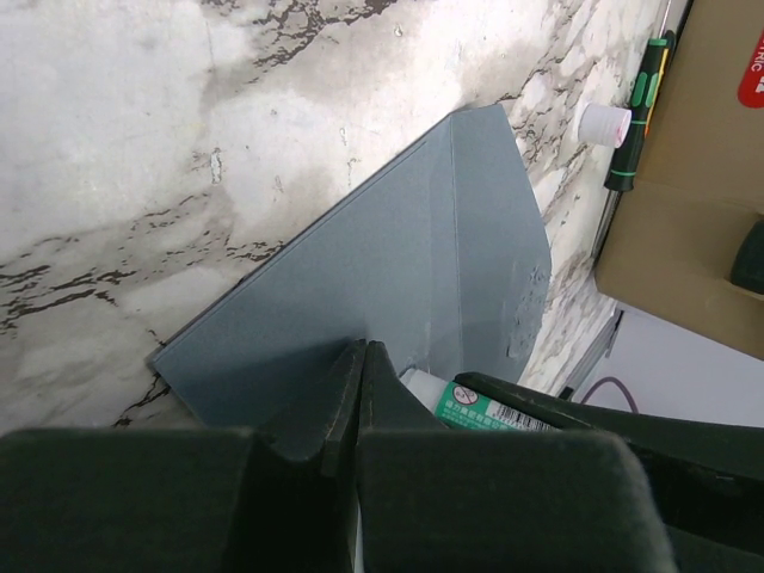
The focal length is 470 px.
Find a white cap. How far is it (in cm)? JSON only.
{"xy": [603, 125], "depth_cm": 24.5}
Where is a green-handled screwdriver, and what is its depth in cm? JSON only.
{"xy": [624, 161], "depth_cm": 33.0}
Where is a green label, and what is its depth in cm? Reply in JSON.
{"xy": [462, 408], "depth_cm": 17.3}
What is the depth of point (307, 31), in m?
0.094
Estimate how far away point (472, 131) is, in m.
0.156
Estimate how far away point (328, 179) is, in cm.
11.5
